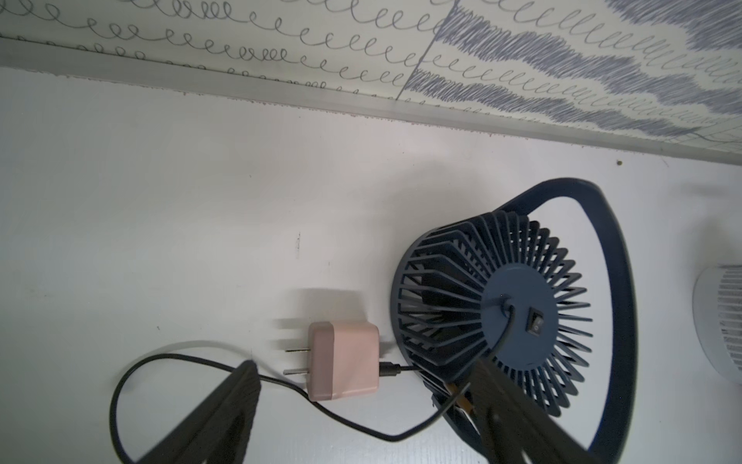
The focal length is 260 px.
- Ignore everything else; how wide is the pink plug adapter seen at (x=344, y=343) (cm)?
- 4 cm
